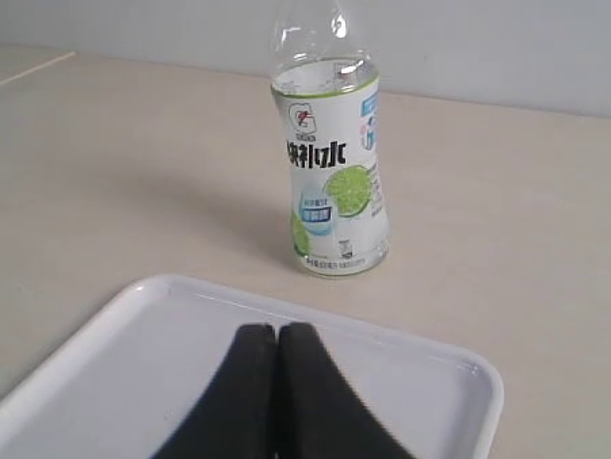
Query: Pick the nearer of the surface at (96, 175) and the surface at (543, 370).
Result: The surface at (543, 370)
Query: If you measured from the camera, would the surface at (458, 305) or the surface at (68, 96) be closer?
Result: The surface at (458, 305)
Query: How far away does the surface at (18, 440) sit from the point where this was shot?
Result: 380 mm
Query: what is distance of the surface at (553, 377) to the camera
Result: 389 mm
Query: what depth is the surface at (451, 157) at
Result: 613 mm
